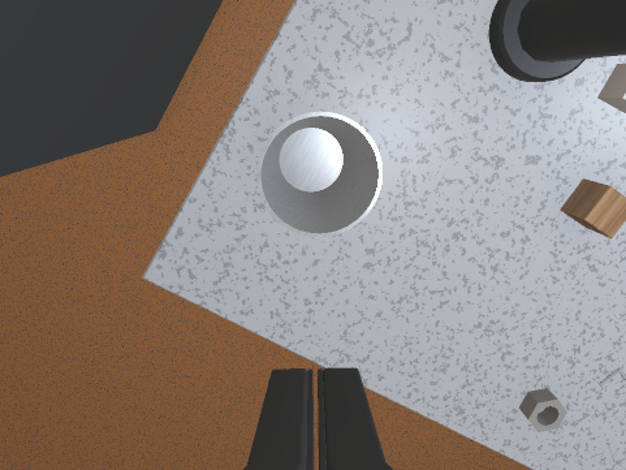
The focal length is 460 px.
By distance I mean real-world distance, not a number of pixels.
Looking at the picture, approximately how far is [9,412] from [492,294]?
1376 millimetres

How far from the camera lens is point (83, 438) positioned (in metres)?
1.327

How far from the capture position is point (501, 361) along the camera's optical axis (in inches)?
19.45

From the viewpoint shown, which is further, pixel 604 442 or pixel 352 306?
pixel 604 442

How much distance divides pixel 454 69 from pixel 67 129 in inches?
18.47

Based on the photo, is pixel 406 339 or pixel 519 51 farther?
pixel 406 339

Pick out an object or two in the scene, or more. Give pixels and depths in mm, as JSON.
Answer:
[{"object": "nut", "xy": [545, 415], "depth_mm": 510}, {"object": "cup", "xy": [319, 175], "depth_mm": 415}, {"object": "block", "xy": [599, 207], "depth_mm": 408}]

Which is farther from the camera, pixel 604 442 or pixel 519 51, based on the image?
pixel 604 442

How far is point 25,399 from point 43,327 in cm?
23.0

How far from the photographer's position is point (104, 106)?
66.4 cm

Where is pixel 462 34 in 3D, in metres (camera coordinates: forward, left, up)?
(0.393, -0.130, 0.173)

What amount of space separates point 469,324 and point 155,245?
90.3 centimetres

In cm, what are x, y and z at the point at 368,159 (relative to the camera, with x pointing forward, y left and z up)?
(34.4, -4.2, 5.7)

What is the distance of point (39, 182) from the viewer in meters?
1.110

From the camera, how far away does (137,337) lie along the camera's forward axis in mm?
1249

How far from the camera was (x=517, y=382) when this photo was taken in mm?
504

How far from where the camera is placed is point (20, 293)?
1.187 m

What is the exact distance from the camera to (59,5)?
0.408 m
